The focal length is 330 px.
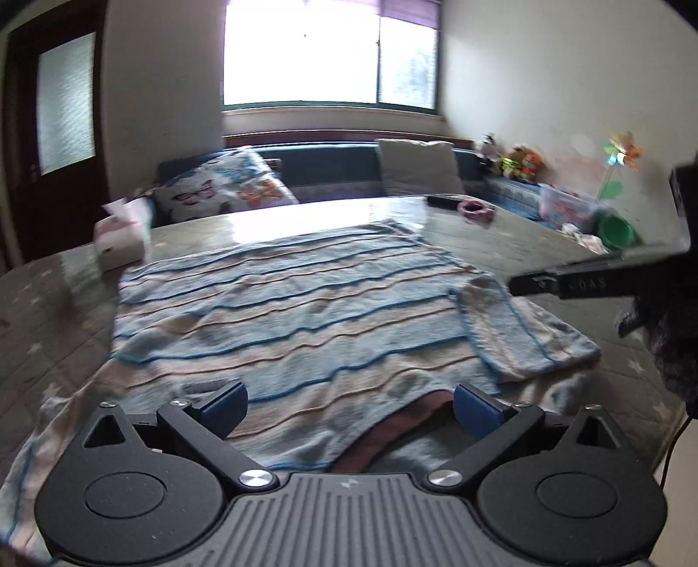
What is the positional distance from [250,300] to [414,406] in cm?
20.0

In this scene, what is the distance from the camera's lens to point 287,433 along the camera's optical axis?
181mm

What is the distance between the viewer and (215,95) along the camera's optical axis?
153.8cm

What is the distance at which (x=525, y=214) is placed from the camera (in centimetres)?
190.7

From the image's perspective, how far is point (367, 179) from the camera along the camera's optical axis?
6.593 feet

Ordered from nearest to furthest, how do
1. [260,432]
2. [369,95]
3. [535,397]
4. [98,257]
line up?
1. [260,432]
2. [535,397]
3. [98,257]
4. [369,95]

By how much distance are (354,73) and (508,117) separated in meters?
1.41

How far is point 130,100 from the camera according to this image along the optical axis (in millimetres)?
1297

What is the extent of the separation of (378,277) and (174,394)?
24.6 cm

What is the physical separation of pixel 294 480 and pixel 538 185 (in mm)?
2554

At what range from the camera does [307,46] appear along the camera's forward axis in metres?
2.11

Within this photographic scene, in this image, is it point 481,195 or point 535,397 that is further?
point 481,195

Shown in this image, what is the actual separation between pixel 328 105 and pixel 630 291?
291.5 centimetres

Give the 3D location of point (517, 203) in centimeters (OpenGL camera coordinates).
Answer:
(118.6, 73.8, -202.8)

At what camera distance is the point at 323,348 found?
0.837 feet

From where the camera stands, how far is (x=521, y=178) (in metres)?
2.06

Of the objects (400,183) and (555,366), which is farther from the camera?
(400,183)

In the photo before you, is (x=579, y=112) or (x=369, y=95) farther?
(x=369, y=95)

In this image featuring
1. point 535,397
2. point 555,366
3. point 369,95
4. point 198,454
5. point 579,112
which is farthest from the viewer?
point 369,95

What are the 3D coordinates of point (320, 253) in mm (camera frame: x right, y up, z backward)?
(-41, 71, -426)

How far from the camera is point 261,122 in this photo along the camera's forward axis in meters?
2.20

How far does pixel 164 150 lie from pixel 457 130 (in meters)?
2.54

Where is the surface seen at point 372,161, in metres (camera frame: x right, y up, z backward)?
(0.136, 0.954, -1.975)
